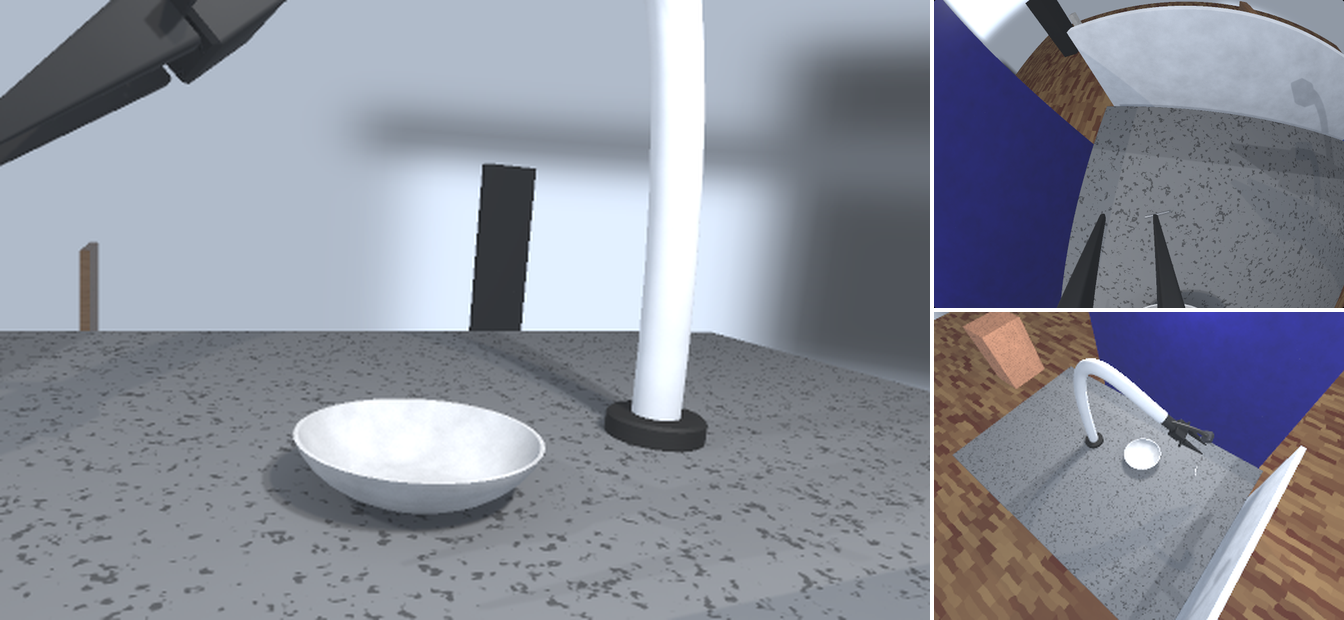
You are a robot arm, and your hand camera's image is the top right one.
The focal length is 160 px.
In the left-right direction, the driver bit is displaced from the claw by 4.2 cm to the right.
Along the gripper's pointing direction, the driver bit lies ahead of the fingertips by 12.1 cm.
